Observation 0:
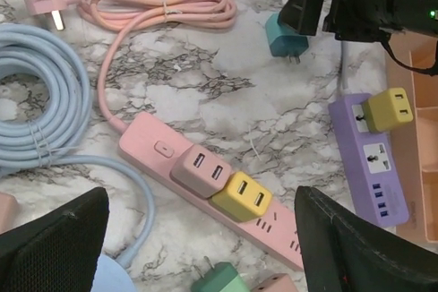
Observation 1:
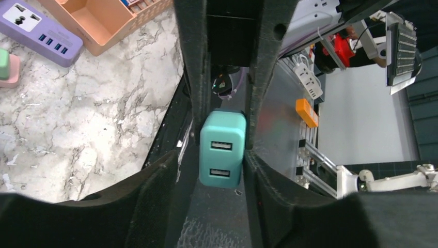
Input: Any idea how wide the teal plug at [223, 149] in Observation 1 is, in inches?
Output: 1 inch
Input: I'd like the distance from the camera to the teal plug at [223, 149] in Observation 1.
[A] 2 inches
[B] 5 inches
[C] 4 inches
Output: B
